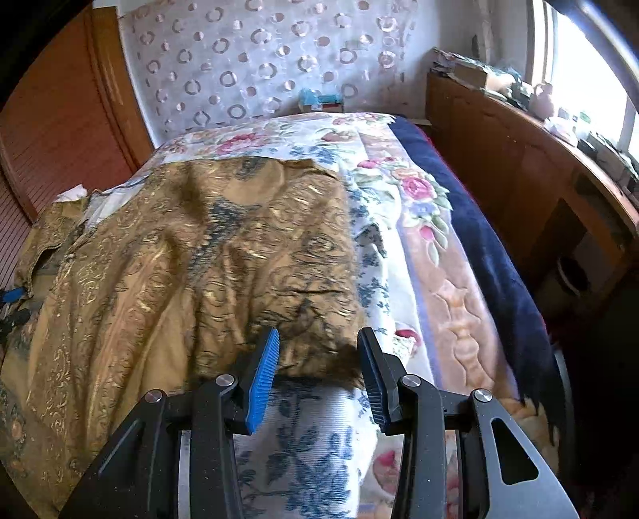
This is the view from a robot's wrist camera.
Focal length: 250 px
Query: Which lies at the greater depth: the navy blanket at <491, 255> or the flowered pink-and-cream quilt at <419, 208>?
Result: the flowered pink-and-cream quilt
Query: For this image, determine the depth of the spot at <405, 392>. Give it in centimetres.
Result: 7.1 centimetres
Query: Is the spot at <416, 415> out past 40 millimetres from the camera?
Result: yes
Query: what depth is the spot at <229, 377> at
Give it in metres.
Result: 0.076 metres
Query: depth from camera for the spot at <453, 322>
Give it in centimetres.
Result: 43.1 centimetres
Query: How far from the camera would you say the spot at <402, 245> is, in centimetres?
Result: 54.7 centimetres
